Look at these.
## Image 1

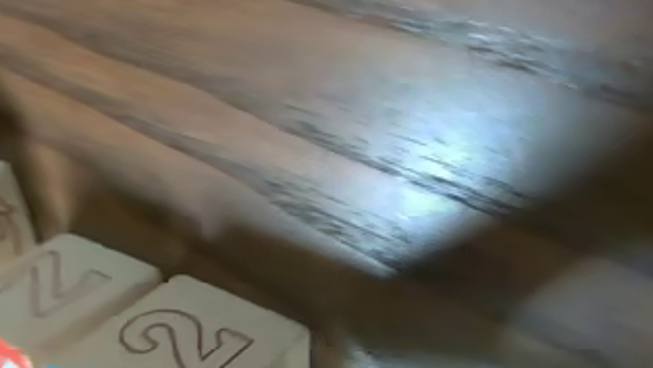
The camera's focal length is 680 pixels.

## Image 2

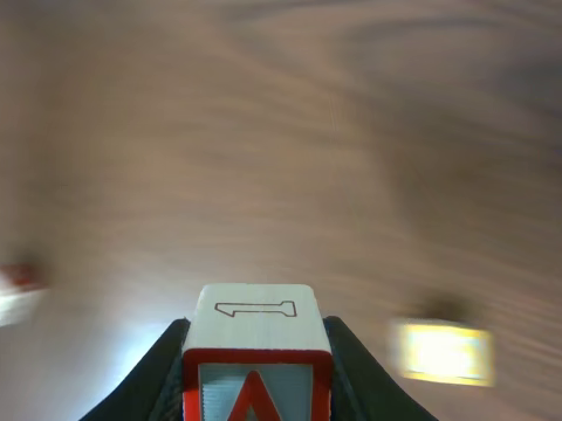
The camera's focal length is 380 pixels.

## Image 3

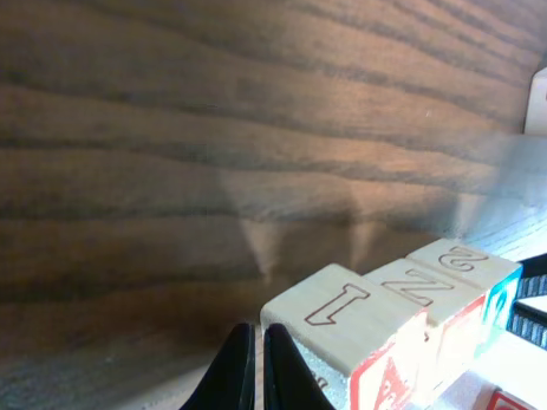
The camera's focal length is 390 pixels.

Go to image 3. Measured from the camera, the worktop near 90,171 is sixty-four millimetres away.
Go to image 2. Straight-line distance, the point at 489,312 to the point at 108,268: two hundred fifty-nine millimetres.
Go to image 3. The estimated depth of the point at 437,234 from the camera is one hundred sixty millimetres.
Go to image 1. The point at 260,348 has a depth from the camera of one hundred one millimetres.
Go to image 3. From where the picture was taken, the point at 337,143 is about one hundred three millimetres away.
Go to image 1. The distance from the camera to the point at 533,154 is seventy-five millimetres.
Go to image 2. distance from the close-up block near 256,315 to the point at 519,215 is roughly two hundred thirty-one millimetres
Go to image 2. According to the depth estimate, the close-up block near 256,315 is eighty-six millimetres from the camera.
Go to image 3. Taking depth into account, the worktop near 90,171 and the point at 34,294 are twenty-three millimetres apart.
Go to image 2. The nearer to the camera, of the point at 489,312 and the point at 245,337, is the point at 245,337.
